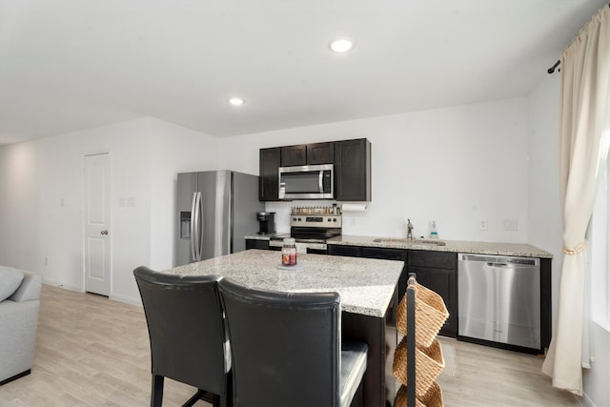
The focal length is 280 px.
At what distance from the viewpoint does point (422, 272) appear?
9.44 ft

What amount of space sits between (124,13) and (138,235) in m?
2.79

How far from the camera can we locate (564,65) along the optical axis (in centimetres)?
202

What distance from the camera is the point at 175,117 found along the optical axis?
3.75 meters

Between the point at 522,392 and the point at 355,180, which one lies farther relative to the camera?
the point at 355,180

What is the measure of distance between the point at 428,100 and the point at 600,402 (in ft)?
9.31

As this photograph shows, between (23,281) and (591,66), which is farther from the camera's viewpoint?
(23,281)

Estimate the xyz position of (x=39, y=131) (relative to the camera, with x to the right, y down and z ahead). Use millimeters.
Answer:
(-4269, -1165, 4453)

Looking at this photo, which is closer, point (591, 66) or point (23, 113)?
point (591, 66)

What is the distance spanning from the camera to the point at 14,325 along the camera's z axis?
6.80 feet

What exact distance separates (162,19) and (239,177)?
7.04 feet

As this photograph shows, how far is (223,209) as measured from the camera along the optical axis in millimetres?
3621

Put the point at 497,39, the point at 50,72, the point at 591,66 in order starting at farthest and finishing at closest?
the point at 50,72
the point at 497,39
the point at 591,66

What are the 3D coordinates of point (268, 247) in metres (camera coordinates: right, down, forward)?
(-0.49, 0.59, 3.73)

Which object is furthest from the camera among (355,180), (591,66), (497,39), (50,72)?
(355,180)

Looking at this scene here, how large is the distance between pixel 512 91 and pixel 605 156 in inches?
61.2

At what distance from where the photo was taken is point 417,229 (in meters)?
3.53

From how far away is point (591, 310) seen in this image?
1.77m

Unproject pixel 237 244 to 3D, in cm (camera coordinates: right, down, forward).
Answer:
(-90, 55, 370)

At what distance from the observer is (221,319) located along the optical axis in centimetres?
116

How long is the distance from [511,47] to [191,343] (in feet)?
9.49

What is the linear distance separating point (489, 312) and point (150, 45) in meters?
3.72

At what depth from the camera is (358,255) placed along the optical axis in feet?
10.4
